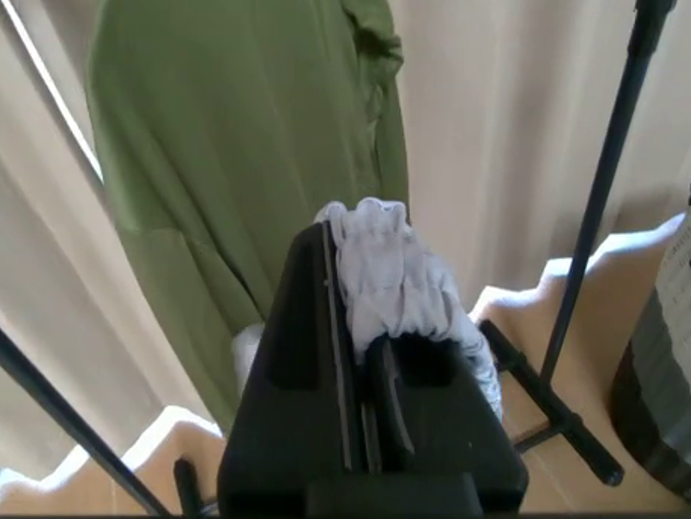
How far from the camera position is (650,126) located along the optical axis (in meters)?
0.925

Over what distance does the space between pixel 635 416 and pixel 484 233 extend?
1.360ft

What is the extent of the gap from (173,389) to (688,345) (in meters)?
0.845

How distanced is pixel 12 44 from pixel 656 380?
3.224 ft

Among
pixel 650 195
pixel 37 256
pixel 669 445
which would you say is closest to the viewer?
pixel 37 256

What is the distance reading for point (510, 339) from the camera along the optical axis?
1.148 metres

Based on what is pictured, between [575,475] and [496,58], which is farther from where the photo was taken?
[575,475]

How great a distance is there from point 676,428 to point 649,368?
0.100 metres

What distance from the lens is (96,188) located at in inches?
23.68

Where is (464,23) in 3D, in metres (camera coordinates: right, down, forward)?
(0.155, -0.309, 0.658)

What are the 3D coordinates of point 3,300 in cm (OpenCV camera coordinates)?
(-48.2, 5.8, 65.2)

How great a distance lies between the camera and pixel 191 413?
1037mm

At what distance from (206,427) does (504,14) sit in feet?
3.097

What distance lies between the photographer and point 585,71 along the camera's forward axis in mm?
790

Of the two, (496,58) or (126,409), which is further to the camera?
(126,409)

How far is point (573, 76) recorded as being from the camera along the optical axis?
0.786m

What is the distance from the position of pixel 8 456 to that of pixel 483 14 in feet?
3.546

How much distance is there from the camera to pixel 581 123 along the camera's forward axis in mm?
856

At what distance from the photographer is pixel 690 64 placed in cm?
85.9

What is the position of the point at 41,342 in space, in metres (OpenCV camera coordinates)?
(-0.473, 0.130, 0.725)

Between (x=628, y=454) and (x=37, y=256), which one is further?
(x=628, y=454)

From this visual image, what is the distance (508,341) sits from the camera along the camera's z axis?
1123mm

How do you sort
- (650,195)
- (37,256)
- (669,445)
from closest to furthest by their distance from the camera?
(37,256) < (669,445) < (650,195)
